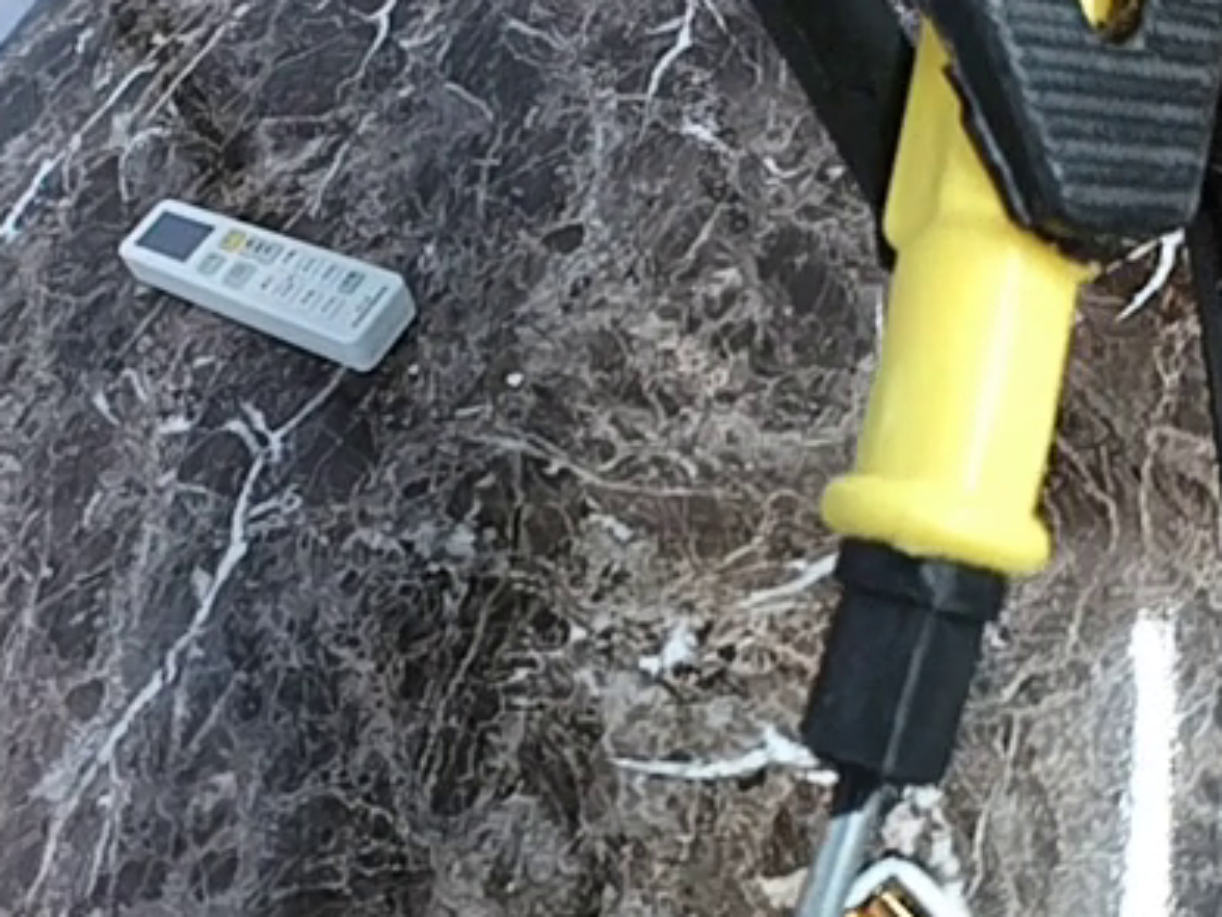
The breadth of the white remote control is about 4 cm.
The z-distance from the camera to the white remote control is 38 cm.
